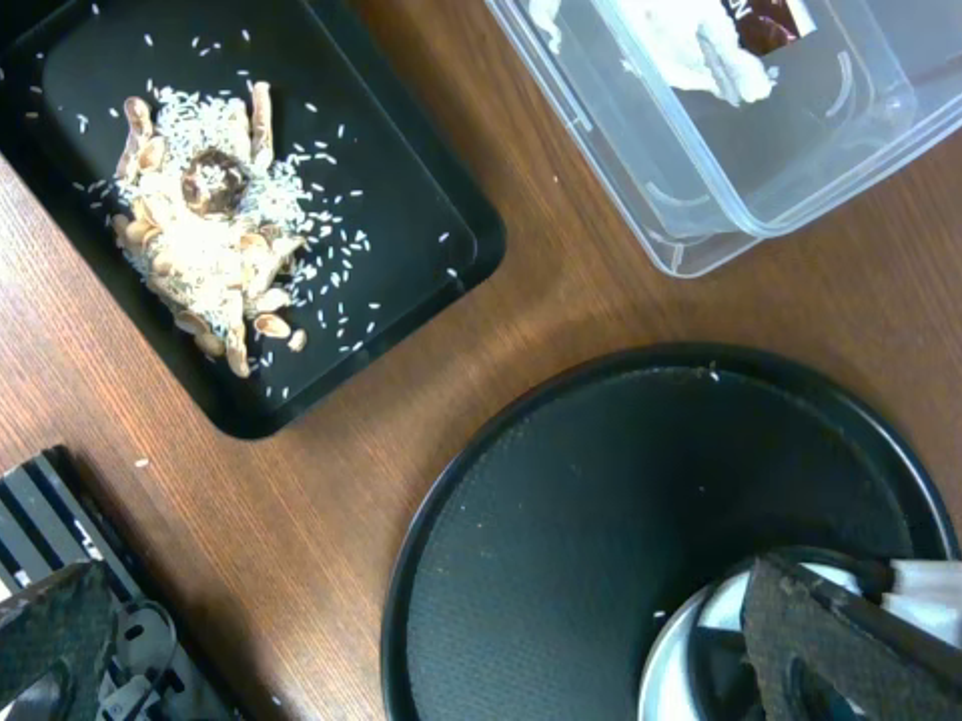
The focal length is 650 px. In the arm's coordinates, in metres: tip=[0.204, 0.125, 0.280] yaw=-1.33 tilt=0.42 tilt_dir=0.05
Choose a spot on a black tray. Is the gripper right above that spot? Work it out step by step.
Black tray: at (7, 47)
Spot straight below the gripper: (392, 399)
Error right in the picture ~ -0.214 m
Error up in the picture ~ 0.197 m
Picture right, in the arm's axes = (cos(yaw), sin(yaw)) = (cos(-1.33), sin(-1.33)) = (0.238, -0.971)
Picture up, in the arm's axes = (-sin(yaw), cos(yaw)) = (0.971, 0.238)
Move = error right * picture right + error up * picture up = -0.214 * (0.238, -0.971) + 0.197 * (0.971, 0.238) = (0.140, 0.255) m
New position = tip + move = (0.204, 0.125) + (0.140, 0.255) = (0.344, 0.380) m
Distance to move = sqrt(0.140**2 + 0.255**2) = 0.291 m
Lined up (within 0.02 m)? 0.291 >= 0.02, so no
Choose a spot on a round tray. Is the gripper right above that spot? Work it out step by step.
Round tray: at (688, 457)
Spot straight below the gripper: (392, 399)
Error right in the picture ~ 0.183 m
Error up in the picture ~ -0.036 m
Picture right, in the arm's axes = (cos(yaw), sin(yaw)) = (cos(-1.33), sin(-1.33)) = (0.238, -0.971)
Picture up, in the arm's axes = (-sin(yaw), cos(yaw)) = (0.971, 0.238)
Move = error right * picture right + error up * picture up = 0.183 * (0.238, -0.971) + (-0.036) * (0.971, 0.238) = (0.009, -0.186) m
New position = tip + move = (0.204, 0.125) + (0.009, -0.186) = (0.213, -0.061) m
Distance to move = sqrt(0.009**2 + (-0.186)**2) = 0.186 m
Lined up (within 0.02 m)? 0.186 >= 0.02, so no
